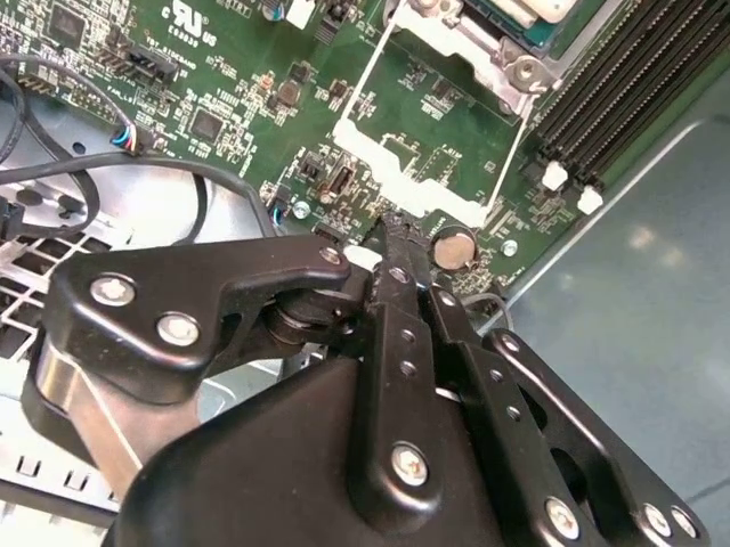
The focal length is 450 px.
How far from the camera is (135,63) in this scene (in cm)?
16.4

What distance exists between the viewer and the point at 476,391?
0.088 metres

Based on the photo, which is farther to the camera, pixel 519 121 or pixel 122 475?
pixel 519 121

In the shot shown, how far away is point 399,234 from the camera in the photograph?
0.154 metres

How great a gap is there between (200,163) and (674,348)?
26.5 cm

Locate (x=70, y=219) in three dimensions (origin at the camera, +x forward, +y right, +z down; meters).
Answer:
(0.223, -0.146, -0.026)

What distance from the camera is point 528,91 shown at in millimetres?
173

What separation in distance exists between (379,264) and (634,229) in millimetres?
120

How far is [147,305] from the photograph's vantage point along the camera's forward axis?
70 millimetres

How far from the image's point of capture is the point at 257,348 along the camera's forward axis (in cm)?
10.4

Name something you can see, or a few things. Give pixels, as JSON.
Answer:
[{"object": "cpu", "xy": [535, 10]}]

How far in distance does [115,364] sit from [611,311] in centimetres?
20.8

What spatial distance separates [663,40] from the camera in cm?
16.6

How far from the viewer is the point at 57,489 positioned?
19.3cm

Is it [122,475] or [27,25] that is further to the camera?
[27,25]

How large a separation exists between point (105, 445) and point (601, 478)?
0.089 m

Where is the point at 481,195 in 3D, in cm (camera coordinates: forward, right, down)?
(20.4, 5.4, -3.4)
